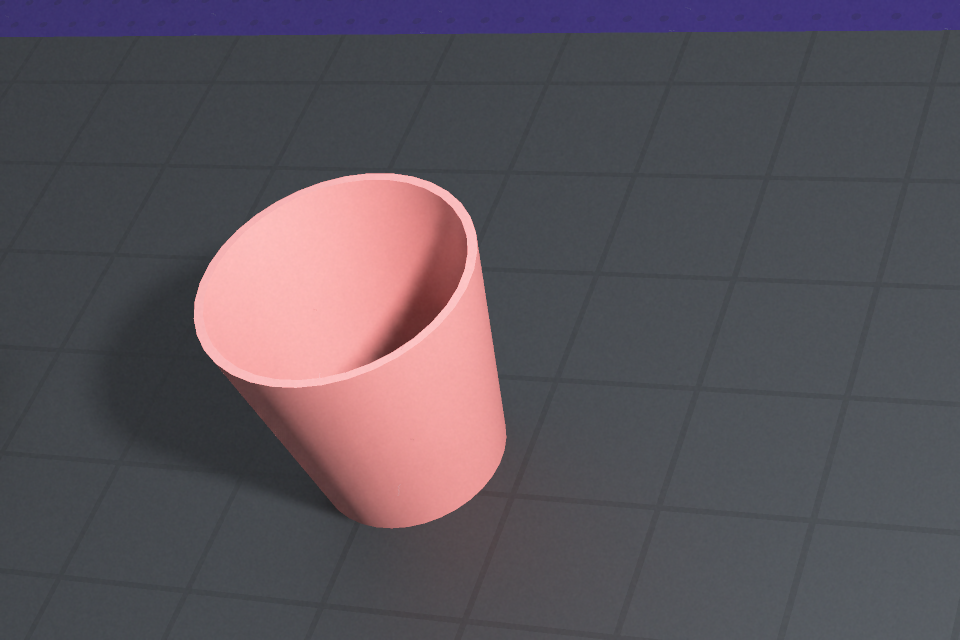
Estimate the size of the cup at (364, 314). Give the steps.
Physical size ≈ 11.0 cm
Endpoints: (272, 204), (495, 470)
Size in the image = √((495 - 272)² + (470 - 204)²) = 347 px
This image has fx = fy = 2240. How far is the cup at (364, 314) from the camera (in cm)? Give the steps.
Distance from the camera = focal length × physical size / size in the image = 2240 × 11.0 / 347 = 71.0 cm
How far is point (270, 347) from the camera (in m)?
0.717
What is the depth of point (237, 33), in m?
2.135
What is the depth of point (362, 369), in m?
0.646
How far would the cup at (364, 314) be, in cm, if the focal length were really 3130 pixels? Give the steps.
Distance from the camera = focal length × physical size / size in the image = 3130 × 11.0 / 347 = 99.2 cm
